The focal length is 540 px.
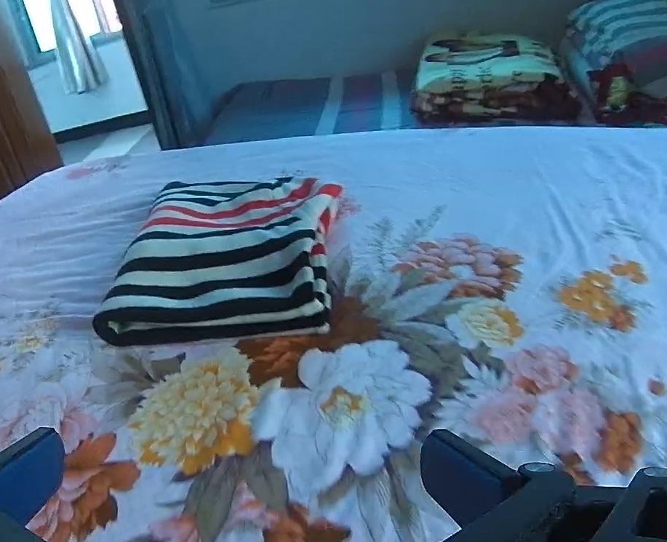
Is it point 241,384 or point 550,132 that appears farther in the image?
point 550,132

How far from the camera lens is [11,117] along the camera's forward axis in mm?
2299

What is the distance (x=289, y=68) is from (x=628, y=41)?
1343mm

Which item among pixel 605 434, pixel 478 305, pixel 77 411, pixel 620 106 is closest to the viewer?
pixel 605 434

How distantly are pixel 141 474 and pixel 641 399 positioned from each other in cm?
36.4

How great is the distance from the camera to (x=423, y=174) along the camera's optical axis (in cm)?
68.2

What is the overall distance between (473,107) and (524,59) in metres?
0.26

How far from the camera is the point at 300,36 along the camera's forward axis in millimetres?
2077

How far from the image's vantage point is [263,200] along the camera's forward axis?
2.027ft

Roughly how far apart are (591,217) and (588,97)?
3.984 feet

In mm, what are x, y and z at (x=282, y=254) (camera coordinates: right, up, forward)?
(-48, 16, 511)

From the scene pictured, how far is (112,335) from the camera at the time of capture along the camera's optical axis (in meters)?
0.46

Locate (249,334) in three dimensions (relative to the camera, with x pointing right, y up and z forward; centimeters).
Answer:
(-7.2, -5.5, 46.2)

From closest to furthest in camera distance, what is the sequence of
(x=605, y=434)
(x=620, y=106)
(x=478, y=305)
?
1. (x=605, y=434)
2. (x=478, y=305)
3. (x=620, y=106)

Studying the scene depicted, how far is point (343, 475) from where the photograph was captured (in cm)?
33.1

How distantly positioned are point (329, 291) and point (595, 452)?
273 millimetres

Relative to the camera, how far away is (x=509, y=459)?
1.057ft

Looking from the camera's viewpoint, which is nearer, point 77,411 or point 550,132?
point 77,411

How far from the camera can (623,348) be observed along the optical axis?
0.38 metres

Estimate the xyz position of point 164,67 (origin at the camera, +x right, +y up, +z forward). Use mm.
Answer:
(-669, 851, 2048)

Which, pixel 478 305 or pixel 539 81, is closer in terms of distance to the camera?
pixel 478 305

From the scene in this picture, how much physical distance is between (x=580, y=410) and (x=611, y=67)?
1505 millimetres

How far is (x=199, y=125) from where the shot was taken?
7.133 ft
